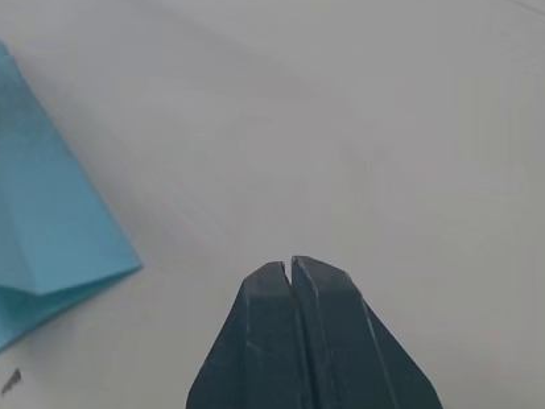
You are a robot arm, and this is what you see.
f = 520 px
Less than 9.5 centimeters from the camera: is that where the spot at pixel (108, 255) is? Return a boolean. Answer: false
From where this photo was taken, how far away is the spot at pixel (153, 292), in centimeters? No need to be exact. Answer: about 14 centimeters
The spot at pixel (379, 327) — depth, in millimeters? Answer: about 71 millimeters
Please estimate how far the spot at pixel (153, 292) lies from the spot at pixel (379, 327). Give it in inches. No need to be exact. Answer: about 3 inches
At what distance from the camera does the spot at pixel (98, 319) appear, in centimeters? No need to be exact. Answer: about 14 centimeters
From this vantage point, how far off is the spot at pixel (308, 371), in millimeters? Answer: about 66 millimeters
